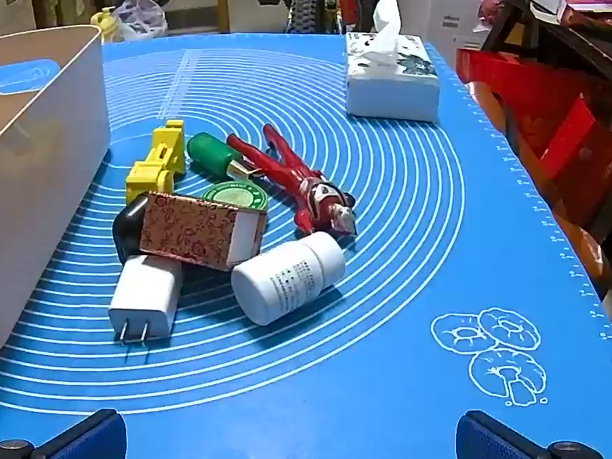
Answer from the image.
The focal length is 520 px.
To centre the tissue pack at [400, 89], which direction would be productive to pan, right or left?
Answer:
right
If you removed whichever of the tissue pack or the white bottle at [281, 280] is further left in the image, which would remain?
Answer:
the tissue pack
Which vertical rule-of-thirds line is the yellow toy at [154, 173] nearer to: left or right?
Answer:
left
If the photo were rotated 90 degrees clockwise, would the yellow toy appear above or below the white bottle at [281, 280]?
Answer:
above
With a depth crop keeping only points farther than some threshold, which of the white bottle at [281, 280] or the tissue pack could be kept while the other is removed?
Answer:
the tissue pack
